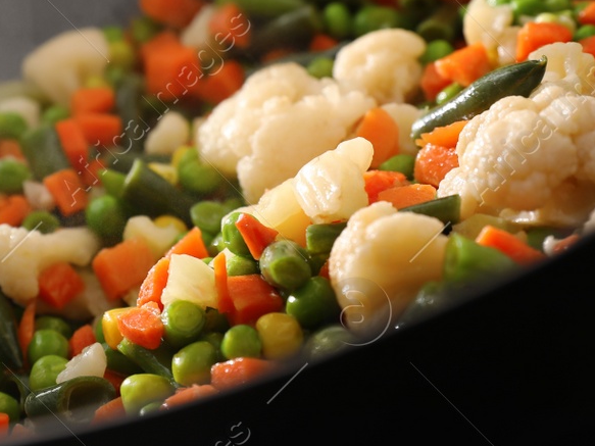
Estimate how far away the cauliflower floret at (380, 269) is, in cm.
52.4
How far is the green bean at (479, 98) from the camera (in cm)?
56.1
